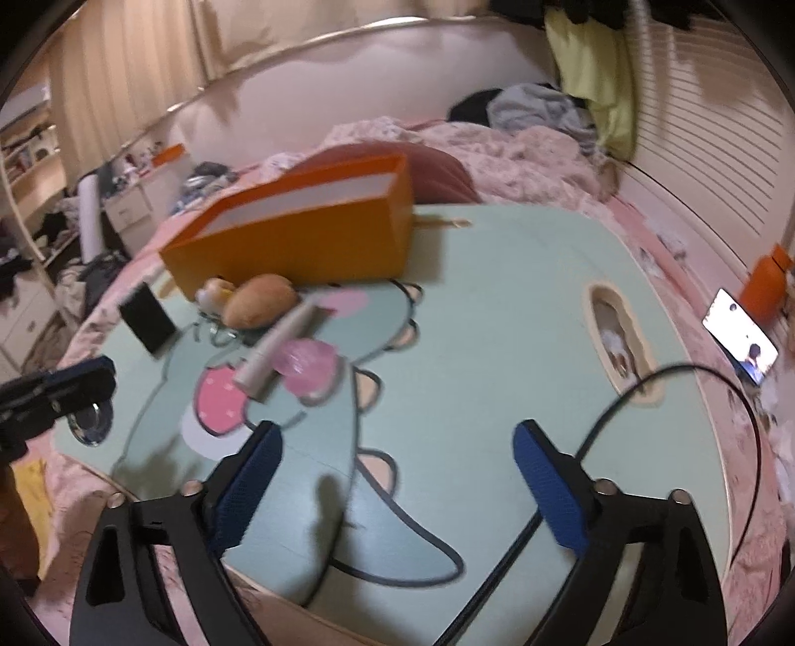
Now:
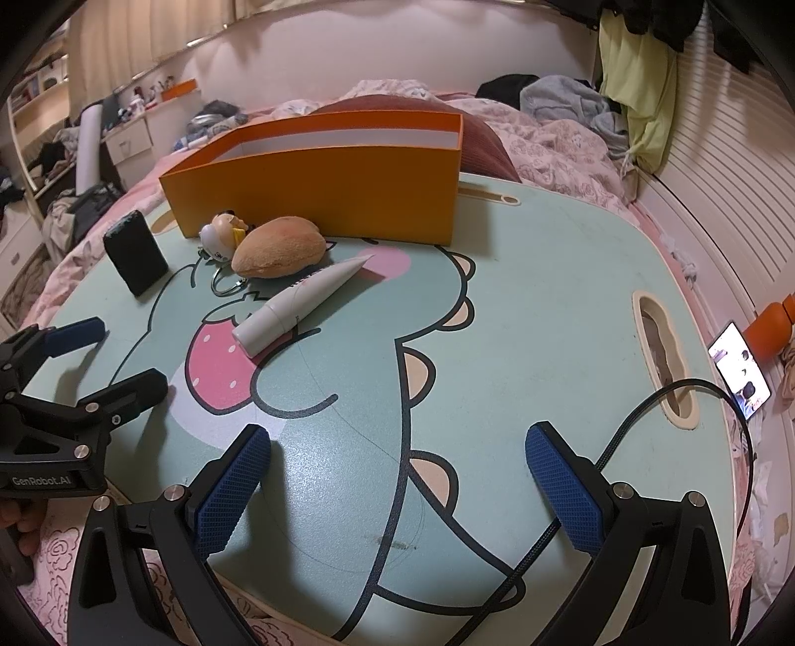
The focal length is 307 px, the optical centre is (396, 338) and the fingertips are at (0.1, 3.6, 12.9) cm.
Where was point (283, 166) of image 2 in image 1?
[257, 231]
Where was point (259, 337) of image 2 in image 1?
[249, 374]
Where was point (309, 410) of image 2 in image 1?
[284, 426]
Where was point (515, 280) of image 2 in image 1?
[460, 297]
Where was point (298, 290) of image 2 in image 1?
[274, 334]
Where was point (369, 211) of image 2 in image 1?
[328, 260]
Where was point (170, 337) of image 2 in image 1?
[182, 383]
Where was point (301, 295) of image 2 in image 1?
[277, 338]
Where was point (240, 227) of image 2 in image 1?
[227, 288]
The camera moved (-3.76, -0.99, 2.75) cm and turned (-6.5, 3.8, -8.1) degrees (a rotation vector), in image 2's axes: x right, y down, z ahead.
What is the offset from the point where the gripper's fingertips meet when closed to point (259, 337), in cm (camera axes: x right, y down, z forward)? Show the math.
Same point in image 1: (249, 374)
Lens distortion: too large to triangulate
Estimated depth ≈ 13.3 cm
Right of the camera ≈ -6.4 cm
Down from the camera ≈ 0.0 cm
Offset = (right, down, depth) - fingertips = (-6.4, 0.0, 13.3) - (0.1, 3.6, 12.9) = (-6.5, -3.6, 0.4) cm
If I closed now, would that point be between the fingertips? no
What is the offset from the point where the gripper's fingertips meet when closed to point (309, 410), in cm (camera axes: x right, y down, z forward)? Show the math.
Same point in image 1: (284, 426)
Lens distortion: too large to triangulate
Estimated depth ≈ 12.2 cm
Right of the camera ≈ -3.7 cm
Down from the camera ≈ 3.0 cm
Offset = (right, down, depth) - fingertips = (-3.7, 3.0, 12.2) - (0.1, 3.6, 12.9) = (-3.8, -0.6, -0.7) cm
If I closed now, would that point be between the fingertips? maybe
